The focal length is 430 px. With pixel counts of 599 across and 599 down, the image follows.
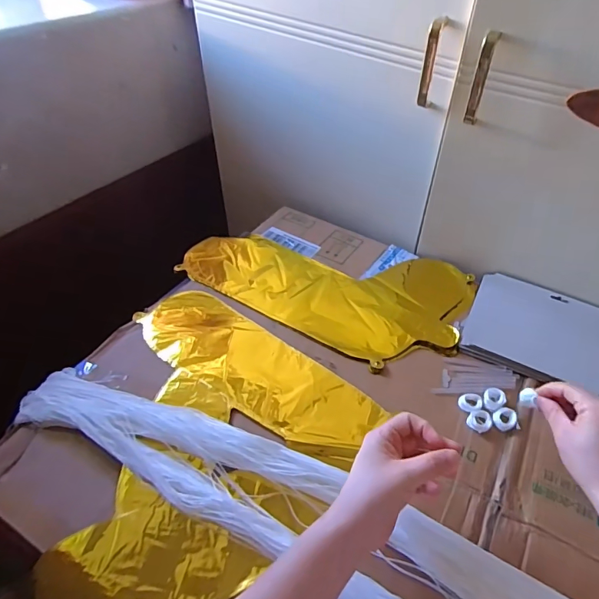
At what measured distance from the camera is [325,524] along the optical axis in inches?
13.00

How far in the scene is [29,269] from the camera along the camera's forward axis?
0.854 meters

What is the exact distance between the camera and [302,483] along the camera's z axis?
16.71 inches

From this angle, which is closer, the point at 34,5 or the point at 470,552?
the point at 470,552

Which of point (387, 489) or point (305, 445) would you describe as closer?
point (387, 489)

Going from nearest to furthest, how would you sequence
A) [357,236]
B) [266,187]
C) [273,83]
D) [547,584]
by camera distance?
1. [547,584]
2. [357,236]
3. [273,83]
4. [266,187]

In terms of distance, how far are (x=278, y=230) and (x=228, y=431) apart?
382 millimetres

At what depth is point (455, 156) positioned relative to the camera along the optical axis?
24.69 inches

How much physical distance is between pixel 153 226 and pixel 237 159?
294 millimetres

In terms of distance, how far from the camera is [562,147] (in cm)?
56.4

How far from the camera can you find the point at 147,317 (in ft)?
1.910

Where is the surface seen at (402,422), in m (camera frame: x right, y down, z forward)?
(0.091, 0.108, 0.371)

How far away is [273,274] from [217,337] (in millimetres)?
142

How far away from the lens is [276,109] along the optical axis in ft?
2.878

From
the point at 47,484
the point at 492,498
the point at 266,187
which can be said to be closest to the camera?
the point at 492,498

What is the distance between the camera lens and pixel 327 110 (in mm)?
870

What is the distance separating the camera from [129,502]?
437 millimetres

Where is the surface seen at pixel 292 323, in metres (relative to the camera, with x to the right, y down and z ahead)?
(-0.008, 0.032, 0.580)

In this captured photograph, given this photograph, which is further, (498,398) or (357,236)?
(357,236)

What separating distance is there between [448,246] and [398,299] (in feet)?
0.498

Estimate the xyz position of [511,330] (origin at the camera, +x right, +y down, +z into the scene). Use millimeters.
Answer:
(292, 42, 564)

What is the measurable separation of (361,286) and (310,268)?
0.273 feet

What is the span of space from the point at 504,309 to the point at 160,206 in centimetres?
82.5
